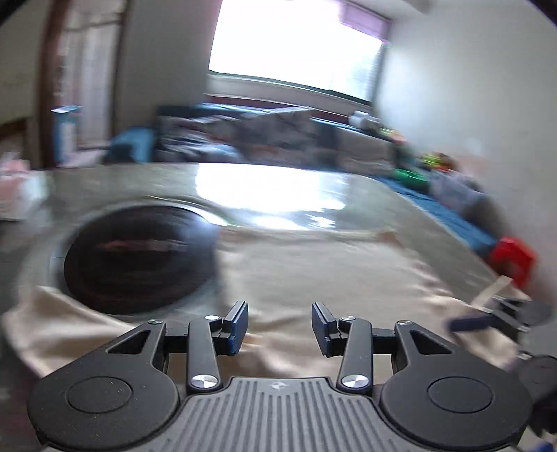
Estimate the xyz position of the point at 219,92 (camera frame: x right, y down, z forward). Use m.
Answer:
(-0.612, -1.569, 2.274)

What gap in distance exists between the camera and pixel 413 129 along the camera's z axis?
7.577 ft

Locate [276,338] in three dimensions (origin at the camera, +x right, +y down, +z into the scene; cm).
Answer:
(-0.3, 7.8, 20.8)

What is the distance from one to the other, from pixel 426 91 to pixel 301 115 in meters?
1.471

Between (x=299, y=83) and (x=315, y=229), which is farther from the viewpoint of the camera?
(x=299, y=83)

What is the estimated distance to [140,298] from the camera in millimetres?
224

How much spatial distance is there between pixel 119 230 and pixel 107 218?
0.047 m

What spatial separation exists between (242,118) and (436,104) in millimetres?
1906

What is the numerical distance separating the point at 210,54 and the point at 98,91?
2886mm

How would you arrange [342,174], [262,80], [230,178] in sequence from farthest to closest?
[262,80], [342,174], [230,178]

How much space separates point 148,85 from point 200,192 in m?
1.858

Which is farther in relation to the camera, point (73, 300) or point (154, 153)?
point (154, 153)

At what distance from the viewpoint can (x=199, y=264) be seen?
0.286 m

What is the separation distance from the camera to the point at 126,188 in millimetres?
416

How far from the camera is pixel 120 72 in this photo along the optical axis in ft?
4.645

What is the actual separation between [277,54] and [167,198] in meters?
2.780

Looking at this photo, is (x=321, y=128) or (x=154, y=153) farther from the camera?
(x=321, y=128)

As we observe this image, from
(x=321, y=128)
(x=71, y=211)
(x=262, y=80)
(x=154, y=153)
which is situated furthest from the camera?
(x=262, y=80)

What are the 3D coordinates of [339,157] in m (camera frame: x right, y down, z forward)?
(0.535, -0.786, 2.185)

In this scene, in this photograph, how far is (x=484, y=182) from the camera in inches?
63.52

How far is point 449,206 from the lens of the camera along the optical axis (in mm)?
1748

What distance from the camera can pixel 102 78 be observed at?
9.044ft

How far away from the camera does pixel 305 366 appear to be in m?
0.187
